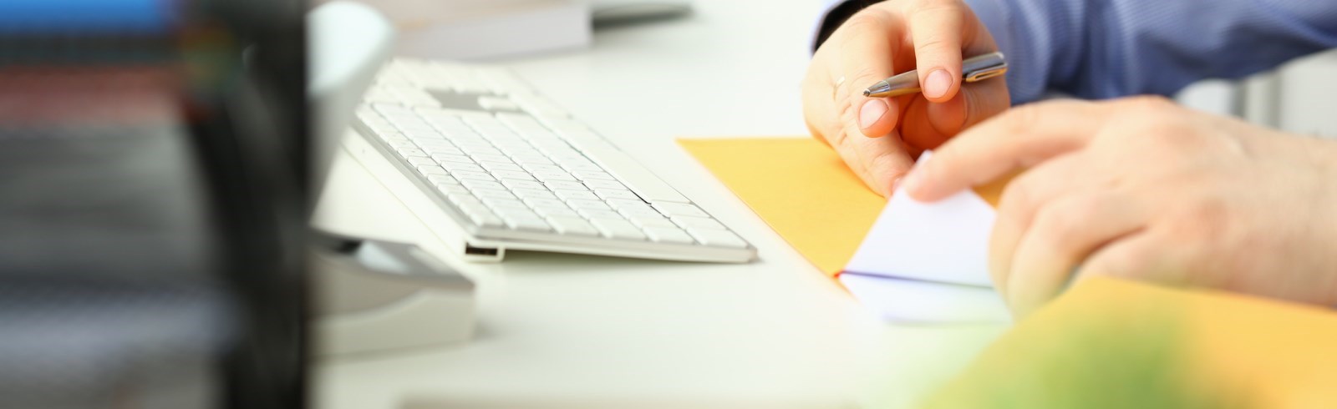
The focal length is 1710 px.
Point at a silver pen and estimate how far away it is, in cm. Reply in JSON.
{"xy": [967, 73], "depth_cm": 111.2}
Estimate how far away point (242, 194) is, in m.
0.569
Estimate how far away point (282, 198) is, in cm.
57.0
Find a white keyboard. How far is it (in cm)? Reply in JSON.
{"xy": [527, 169], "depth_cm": 100.5}
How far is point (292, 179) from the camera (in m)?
0.569
